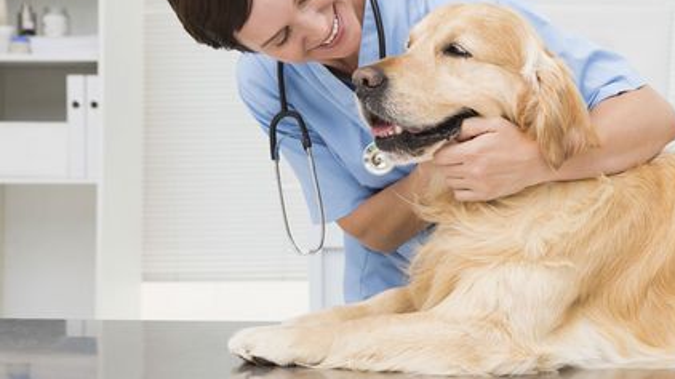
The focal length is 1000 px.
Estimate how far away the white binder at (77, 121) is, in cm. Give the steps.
Endpoints: (76, 75), (76, 180)
Real span ≈ 38.0 cm
Span in the image = 180 − 75 = 105 px
Depth = focal length × real span ÷ span in the image = 1000 × 38.0 ÷ 105 = 361.9 cm
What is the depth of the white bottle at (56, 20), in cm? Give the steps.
Endpoints: (54, 7), (54, 37)
Real span ≈ 11.6 cm
Span in the image = 37 − 7 = 30 px
Depth = focal length × real span ÷ span in the image = 1000 × 11.6 ÷ 30 = 386.7 cm
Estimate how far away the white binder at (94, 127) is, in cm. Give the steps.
Endpoints: (93, 75), (93, 180)
Real span ≈ 38.4 cm
Span in the image = 180 − 75 = 105 px
Depth = focal length × real span ÷ span in the image = 1000 × 38.4 ÷ 105 = 365.7 cm
